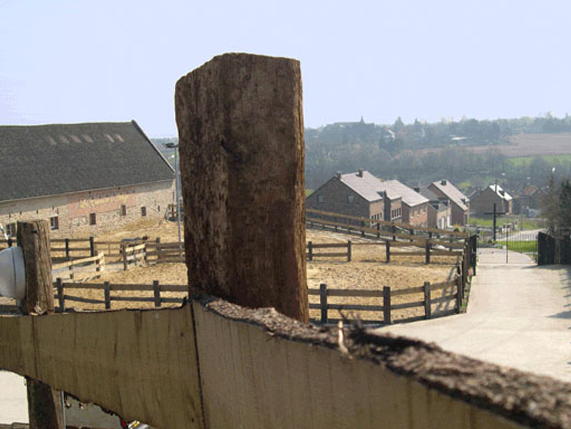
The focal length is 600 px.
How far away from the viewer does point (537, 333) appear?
12500mm

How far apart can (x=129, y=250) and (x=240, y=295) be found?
924 inches

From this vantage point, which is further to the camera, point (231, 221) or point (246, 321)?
point (231, 221)

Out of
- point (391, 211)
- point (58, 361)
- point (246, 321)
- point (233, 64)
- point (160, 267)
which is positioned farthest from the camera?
point (391, 211)

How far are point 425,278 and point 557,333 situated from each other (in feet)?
27.7

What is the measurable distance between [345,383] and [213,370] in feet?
2.03

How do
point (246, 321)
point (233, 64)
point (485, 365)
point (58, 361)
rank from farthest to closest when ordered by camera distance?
point (58, 361) → point (233, 64) → point (246, 321) → point (485, 365)

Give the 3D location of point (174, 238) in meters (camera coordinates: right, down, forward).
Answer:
(-6.03, 1.30, 32.38)

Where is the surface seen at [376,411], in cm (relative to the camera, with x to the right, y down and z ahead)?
(16, 34, 104)

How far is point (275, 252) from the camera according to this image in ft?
6.05

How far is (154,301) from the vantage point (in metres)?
16.0

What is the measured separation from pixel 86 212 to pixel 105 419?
2959 centimetres

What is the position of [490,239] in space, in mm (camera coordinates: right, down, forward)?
(24680, 2962, 71625)

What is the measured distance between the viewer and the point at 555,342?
37.6 ft

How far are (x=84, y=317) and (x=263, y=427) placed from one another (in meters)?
1.15

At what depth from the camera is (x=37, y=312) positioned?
13.1ft

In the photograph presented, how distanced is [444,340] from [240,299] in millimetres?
11443

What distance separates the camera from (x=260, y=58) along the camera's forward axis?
1.76 m

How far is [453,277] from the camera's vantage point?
2130 cm

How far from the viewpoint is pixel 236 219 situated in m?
1.79

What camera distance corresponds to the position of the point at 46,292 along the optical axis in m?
4.08

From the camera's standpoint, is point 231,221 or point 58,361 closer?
point 231,221
